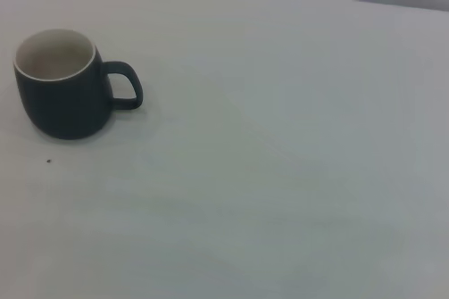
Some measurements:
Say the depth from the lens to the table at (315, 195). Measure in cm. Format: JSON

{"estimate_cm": 57.9}

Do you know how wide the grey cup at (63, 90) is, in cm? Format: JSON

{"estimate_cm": 10.0}

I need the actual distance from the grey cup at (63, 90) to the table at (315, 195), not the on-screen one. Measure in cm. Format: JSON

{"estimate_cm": 27.8}

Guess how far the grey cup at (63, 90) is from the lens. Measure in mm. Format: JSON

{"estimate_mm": 542}

